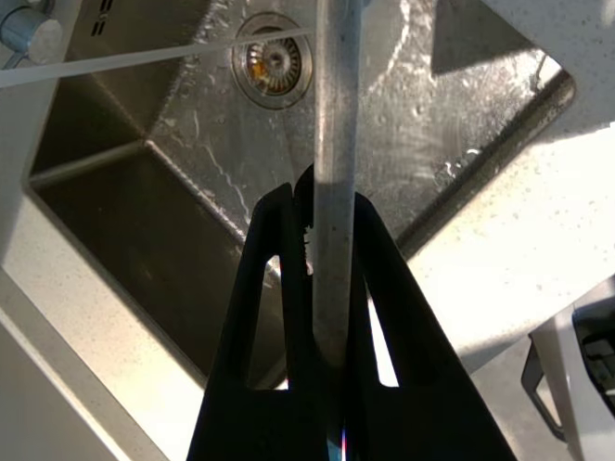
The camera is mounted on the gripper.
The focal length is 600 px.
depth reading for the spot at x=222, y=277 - 81cm.
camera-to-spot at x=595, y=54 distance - 37cm.
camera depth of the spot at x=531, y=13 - 38cm.
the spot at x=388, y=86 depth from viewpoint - 68cm.
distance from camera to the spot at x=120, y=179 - 83cm.
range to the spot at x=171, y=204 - 85cm.
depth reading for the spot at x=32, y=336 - 81cm.
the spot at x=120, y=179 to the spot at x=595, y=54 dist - 64cm.
